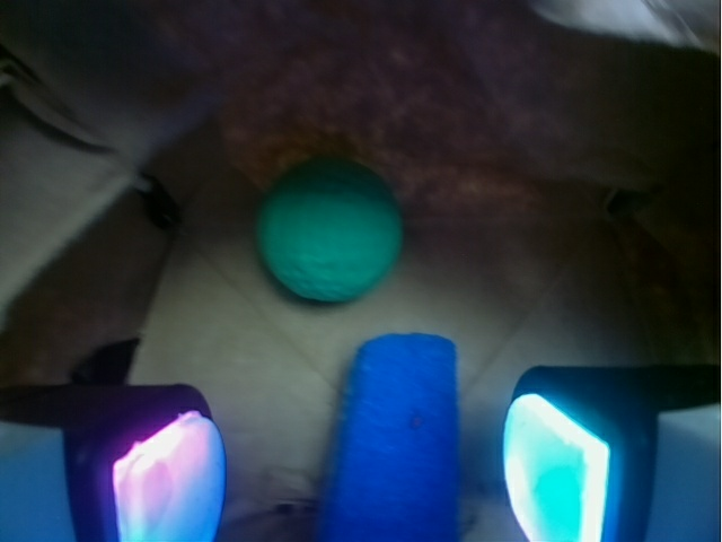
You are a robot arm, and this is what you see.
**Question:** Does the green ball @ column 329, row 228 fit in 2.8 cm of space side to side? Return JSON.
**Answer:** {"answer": false}

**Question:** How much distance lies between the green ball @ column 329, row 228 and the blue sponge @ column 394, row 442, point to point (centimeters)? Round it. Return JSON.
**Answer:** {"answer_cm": 5}

